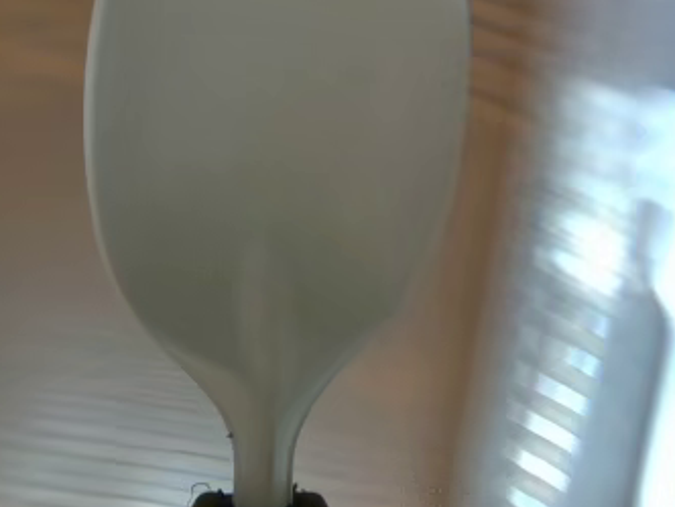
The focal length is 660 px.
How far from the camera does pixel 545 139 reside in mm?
284

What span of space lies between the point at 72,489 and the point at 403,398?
13.8cm

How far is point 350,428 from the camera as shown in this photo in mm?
270

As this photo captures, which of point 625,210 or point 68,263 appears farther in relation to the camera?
point 625,210

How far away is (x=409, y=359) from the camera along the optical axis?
275 mm

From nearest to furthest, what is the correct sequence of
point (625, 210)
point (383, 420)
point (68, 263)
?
1. point (68, 263)
2. point (383, 420)
3. point (625, 210)

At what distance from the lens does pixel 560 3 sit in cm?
28.3

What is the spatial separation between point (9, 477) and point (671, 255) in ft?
0.946

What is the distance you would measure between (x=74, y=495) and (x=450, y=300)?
17.0 centimetres

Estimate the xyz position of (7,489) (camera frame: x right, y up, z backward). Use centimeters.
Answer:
(-12.8, -9.1, -23.6)

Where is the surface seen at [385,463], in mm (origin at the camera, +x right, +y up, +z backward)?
(19, -87, -275)

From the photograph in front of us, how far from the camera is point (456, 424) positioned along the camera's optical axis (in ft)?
0.925

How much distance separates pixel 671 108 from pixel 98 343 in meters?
0.253

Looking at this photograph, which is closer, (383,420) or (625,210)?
(383,420)

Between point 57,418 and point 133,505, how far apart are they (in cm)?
4.6

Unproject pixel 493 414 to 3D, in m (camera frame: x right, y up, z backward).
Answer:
(0.064, -0.068, -0.286)

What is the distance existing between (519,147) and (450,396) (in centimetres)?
10.5

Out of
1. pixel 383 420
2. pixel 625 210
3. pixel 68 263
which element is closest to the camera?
pixel 68 263

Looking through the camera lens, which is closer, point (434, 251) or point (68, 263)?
point (68, 263)

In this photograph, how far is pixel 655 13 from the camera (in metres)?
0.293

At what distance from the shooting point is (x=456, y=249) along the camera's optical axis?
10.92 inches

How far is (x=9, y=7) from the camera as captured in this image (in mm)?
229

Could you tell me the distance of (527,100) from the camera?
0.282m
